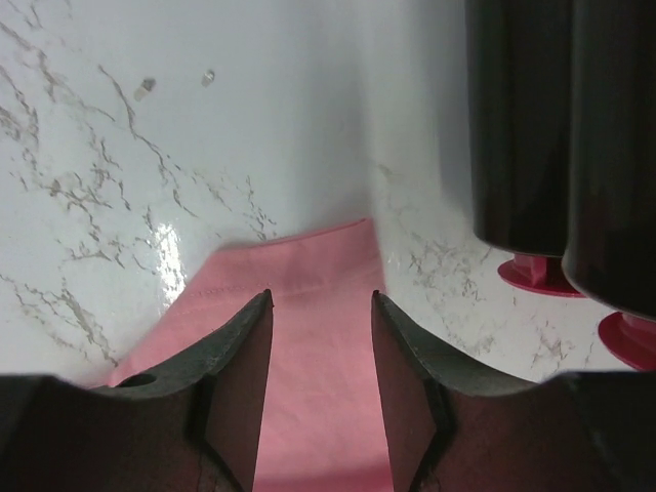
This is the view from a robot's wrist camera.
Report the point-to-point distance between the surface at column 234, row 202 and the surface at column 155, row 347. Approx. 3.1 inches.
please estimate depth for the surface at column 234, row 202 Approx. 6.8 inches.
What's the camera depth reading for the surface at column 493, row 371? Approx. 3.1 inches.
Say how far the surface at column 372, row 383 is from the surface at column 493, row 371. Approx. 4.9 inches.
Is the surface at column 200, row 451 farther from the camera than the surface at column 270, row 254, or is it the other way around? The surface at column 270, row 254.
